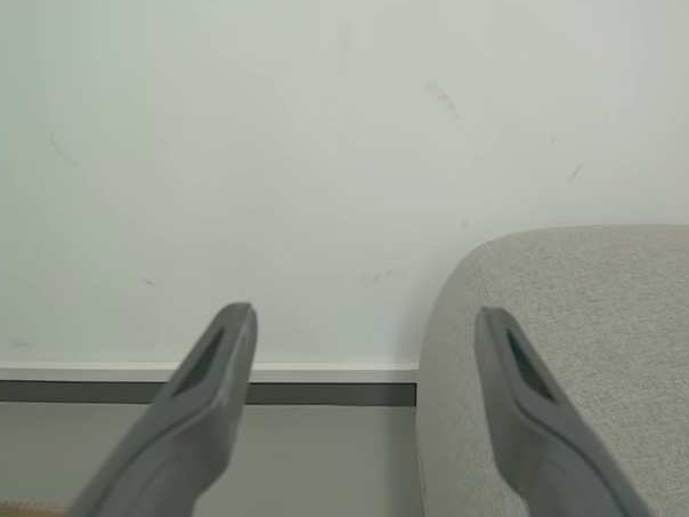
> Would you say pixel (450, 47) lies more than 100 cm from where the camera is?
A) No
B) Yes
A)
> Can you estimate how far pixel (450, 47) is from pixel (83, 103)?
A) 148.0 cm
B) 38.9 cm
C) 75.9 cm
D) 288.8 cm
B)
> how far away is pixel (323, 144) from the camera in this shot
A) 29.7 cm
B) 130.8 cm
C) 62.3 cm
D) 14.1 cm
C)
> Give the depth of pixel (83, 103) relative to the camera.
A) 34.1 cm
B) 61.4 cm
B)
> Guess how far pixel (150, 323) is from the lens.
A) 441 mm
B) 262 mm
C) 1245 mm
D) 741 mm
D)
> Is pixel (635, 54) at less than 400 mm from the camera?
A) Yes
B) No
B)
